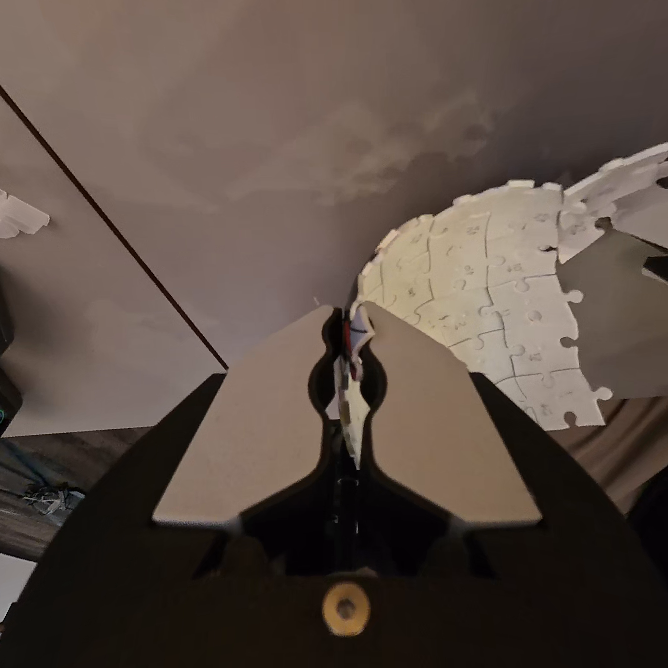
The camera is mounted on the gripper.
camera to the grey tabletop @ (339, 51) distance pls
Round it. Roughly 5 inches from the viewpoint.
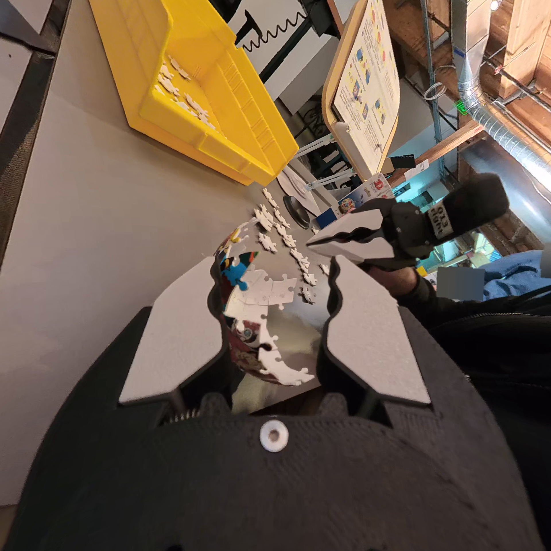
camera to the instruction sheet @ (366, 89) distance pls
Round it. Roughly 20 inches from the viewpoint.
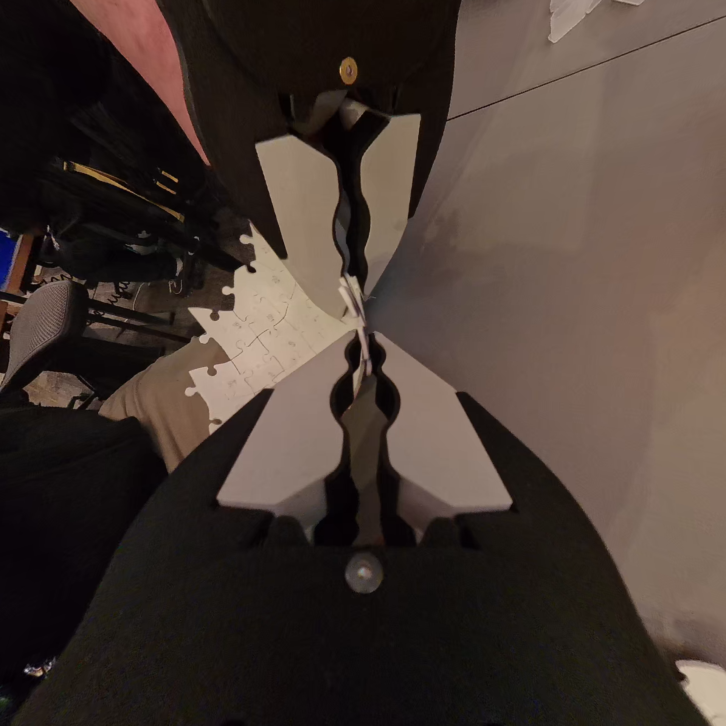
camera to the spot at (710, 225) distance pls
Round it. Roughly 4 inches from the viewpoint.
